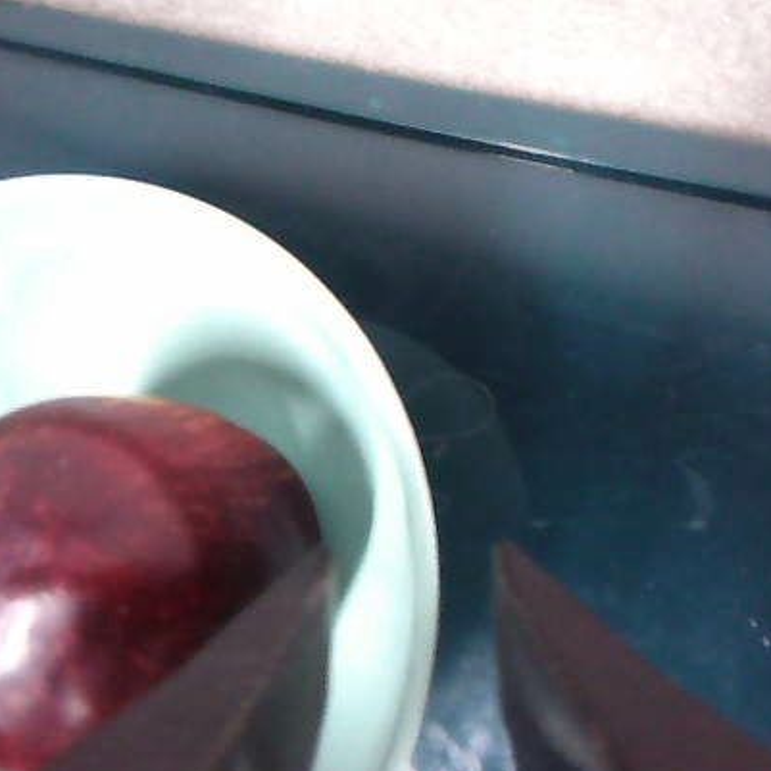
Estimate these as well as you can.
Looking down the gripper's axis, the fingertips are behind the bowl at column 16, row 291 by 4.4 cm.
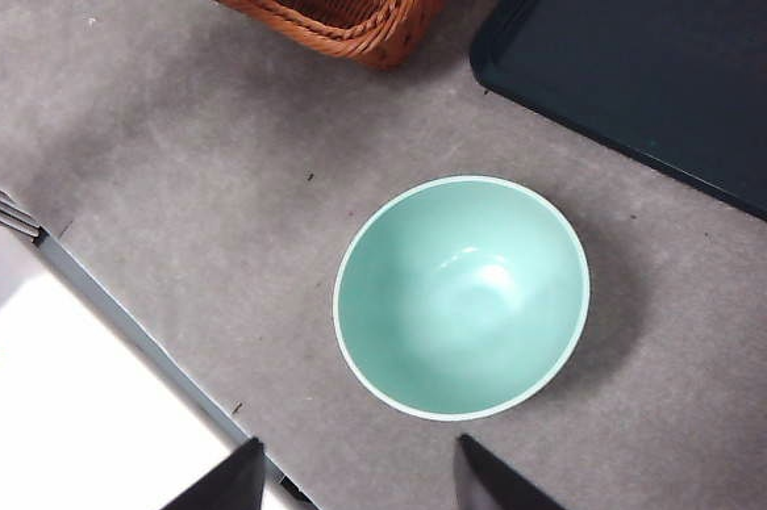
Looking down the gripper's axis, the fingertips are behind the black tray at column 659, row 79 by 24.1 cm.
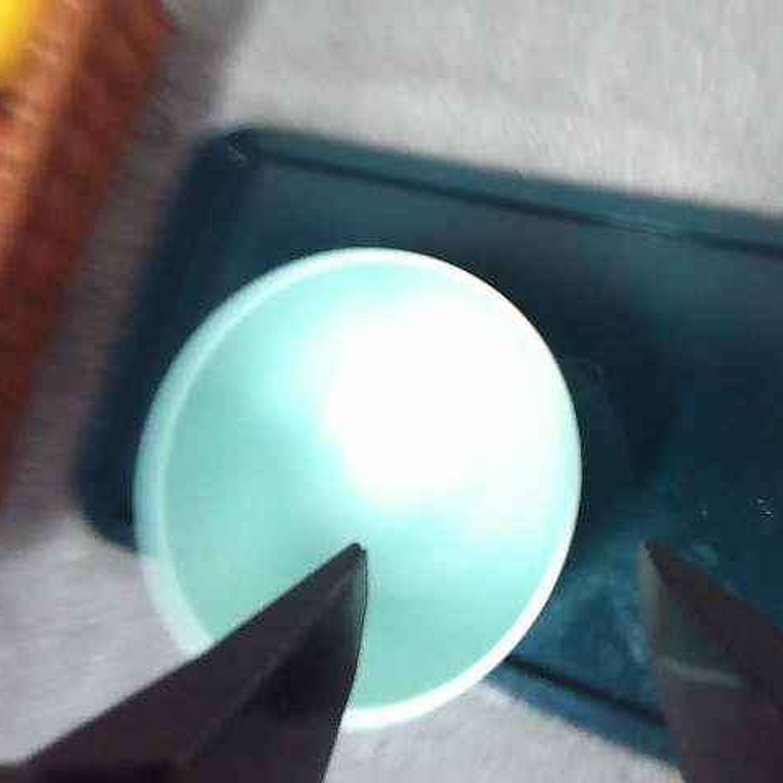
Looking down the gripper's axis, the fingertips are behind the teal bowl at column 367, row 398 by 12.8 cm.
